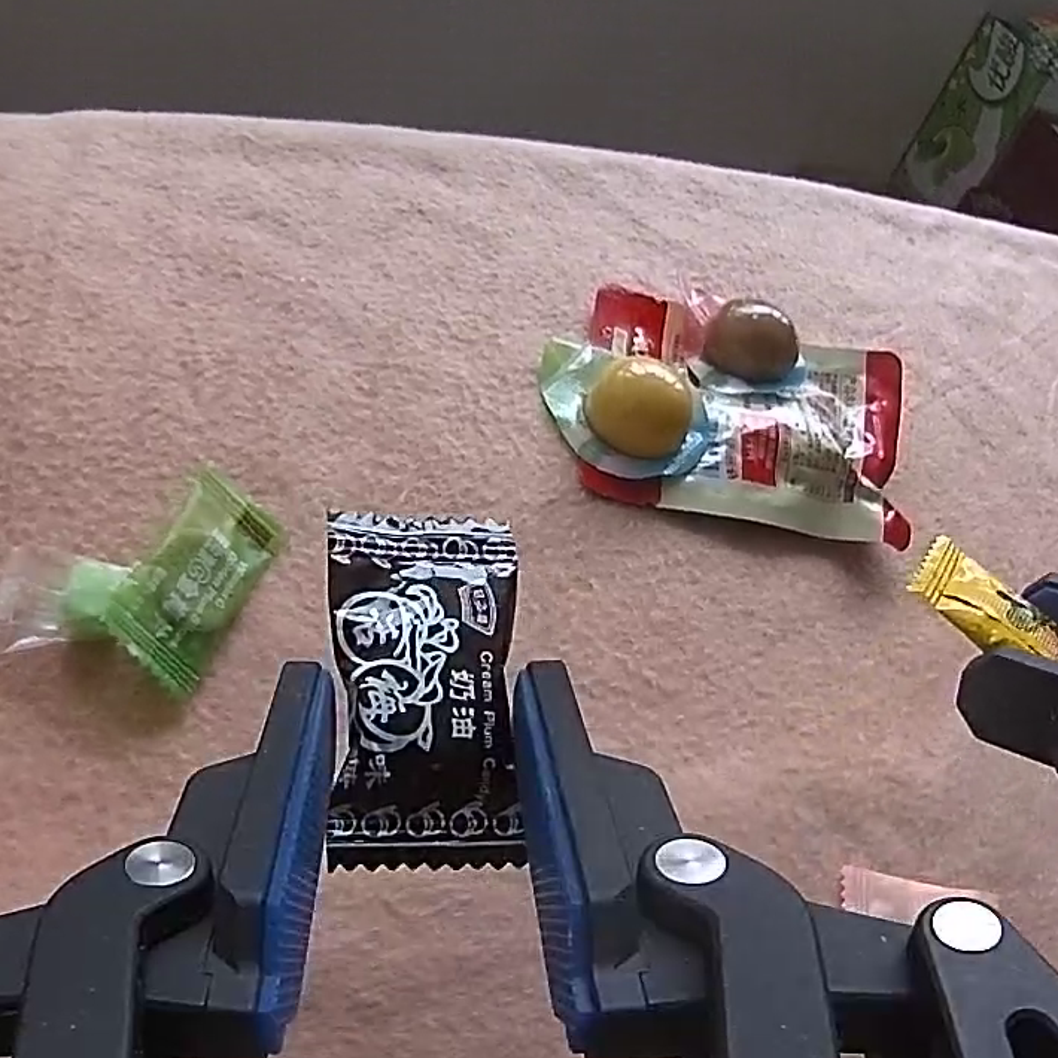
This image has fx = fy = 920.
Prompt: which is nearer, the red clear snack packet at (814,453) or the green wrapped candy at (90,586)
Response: the green wrapped candy

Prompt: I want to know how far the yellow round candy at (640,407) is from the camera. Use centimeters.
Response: about 23.0 cm

